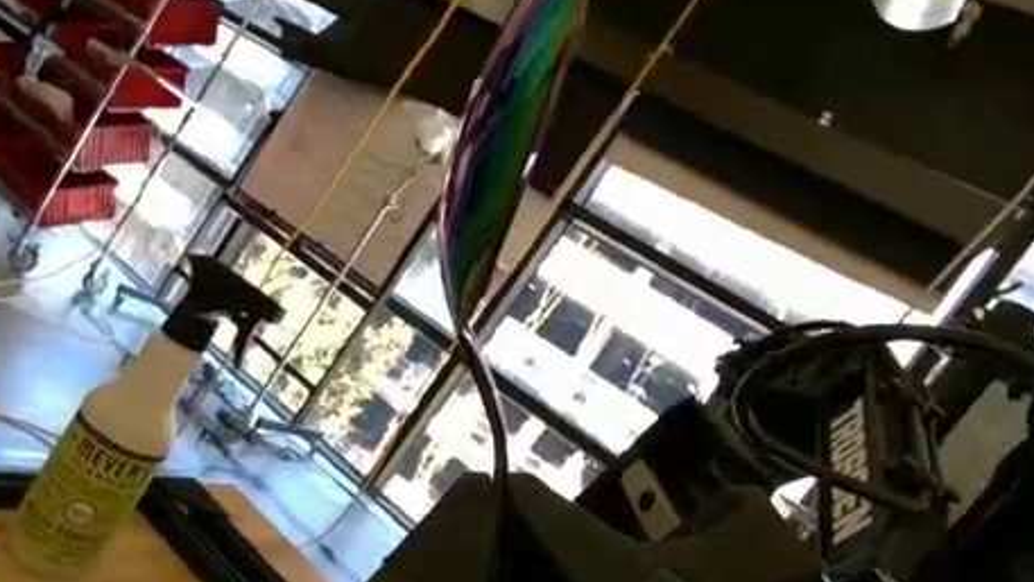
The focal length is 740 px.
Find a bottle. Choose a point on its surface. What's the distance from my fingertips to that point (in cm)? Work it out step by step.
Where the fingertips would meet: at (479, 513), depth ≈ 11.0 cm
Bottle: at (91, 483), depth ≈ 50.3 cm
Forward = object depth - fingertip depth = 50.3 - 11.0 = 39.3 cm
Right of the fingertips ≈ -23.1 cm
Down from the fingertips ≈ 4.9 cm
Straight-line distance = sqrt(forward^2 + right^2 + down^2) = sqrt(39.3^2 + (-23.1)^2 + 4.9^2) = 45.8 cm
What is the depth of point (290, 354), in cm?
350.6
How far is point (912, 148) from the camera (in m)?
2.58
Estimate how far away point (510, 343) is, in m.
3.27
